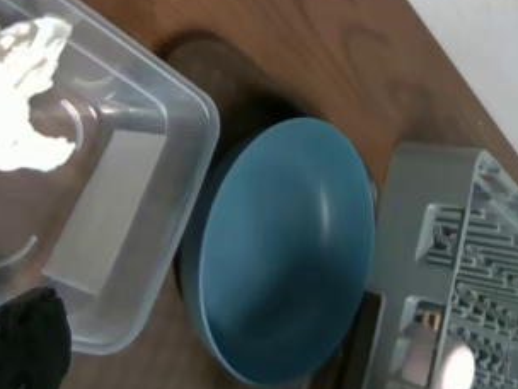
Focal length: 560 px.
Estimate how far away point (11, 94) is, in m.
0.23
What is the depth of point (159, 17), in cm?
38.3
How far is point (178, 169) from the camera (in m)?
0.29
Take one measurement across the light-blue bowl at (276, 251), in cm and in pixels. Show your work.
Physical size ≈ 19.8 cm
Edges: (237, 375), (321, 121)
Size in the image = √((321 − 237)² + (375 − 121)²) = 268 px
